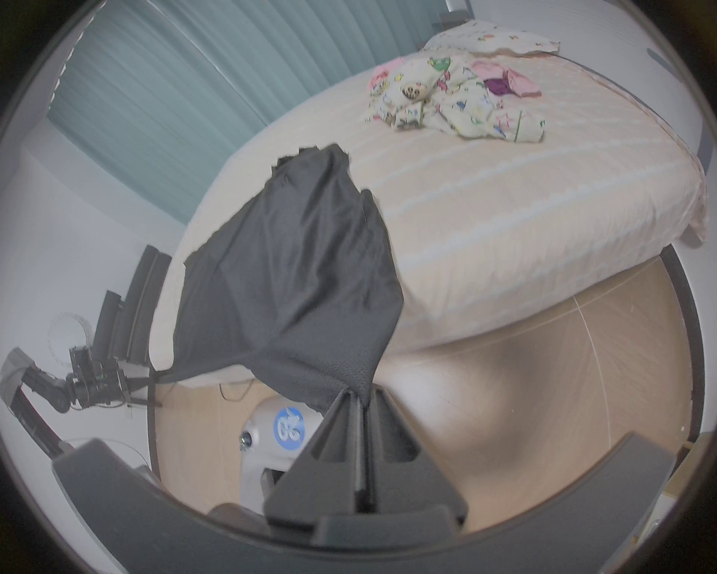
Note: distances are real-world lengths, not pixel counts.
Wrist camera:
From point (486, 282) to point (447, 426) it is 47.1 cm.
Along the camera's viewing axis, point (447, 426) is 43.3 cm out.
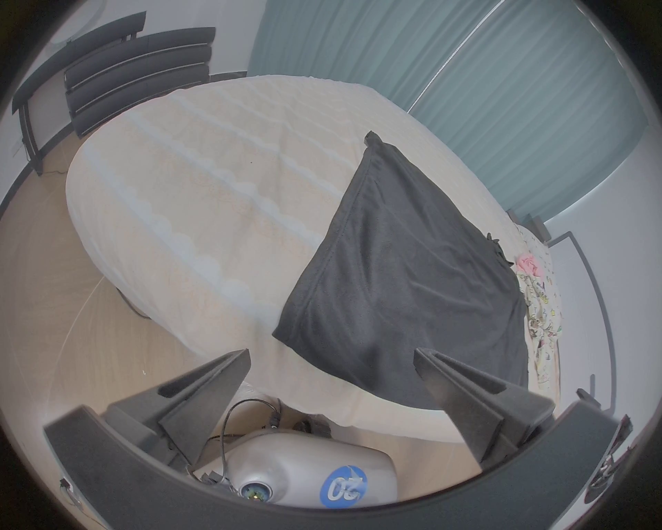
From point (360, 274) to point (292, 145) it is 19.9 cm.
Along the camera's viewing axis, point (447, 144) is 113.8 cm out.
